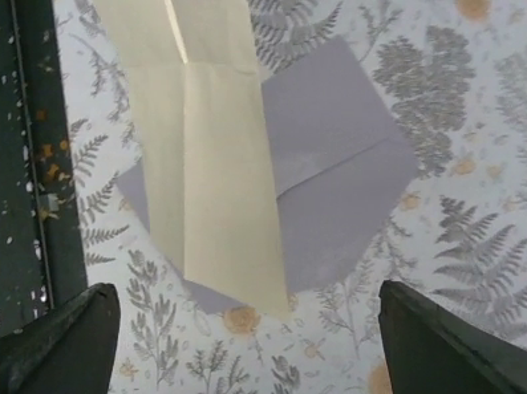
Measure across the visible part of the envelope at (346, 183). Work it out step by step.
Physical size ~ 18.4 cm
Edge pixels: (328, 41), (357, 262)
Apparent size = sqrt((357 - 328)**2 + (262 - 41)**2) = 223 px
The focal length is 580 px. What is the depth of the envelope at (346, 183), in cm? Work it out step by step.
Depth = focal length * physical size / apparent size = 580 * 18.4 / 223 = 47.9 cm
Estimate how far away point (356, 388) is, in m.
0.474
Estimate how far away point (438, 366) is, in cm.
10.3
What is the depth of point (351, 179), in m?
0.474
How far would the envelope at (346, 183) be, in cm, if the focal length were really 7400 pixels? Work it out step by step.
Depth = focal length * physical size / apparent size = 7400 * 18.4 / 223 = 610.6 cm
